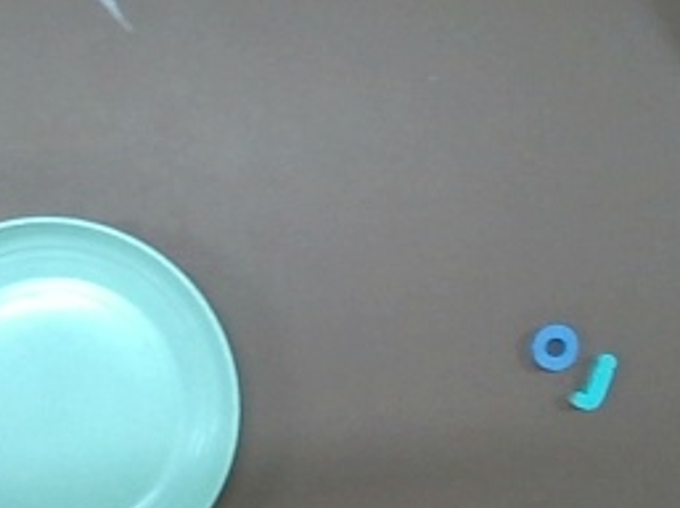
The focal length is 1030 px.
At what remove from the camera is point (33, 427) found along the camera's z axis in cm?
52.6

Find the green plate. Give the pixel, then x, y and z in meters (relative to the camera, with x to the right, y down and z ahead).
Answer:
(54, 406), at (-0.152, 0.080, 0.529)

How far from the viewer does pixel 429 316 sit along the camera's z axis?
1.878 ft

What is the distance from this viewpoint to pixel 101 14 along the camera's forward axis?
0.547m

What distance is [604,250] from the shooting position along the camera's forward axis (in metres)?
0.591

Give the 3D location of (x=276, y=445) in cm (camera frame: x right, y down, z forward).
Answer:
(-3.5, 10.4, 55.5)

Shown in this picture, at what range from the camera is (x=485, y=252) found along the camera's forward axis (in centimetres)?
57.9

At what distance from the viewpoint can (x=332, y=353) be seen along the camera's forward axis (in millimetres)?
562

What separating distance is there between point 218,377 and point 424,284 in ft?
0.408

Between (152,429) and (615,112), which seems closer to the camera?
(152,429)

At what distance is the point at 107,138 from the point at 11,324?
0.362 feet

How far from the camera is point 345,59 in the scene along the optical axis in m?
0.569

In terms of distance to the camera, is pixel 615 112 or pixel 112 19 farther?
pixel 615 112

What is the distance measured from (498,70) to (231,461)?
0.824 ft

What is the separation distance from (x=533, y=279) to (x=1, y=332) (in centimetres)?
28.8

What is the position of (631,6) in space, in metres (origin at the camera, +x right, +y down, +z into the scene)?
(0.149, -0.127, 0.598)

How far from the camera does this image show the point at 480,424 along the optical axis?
575 mm
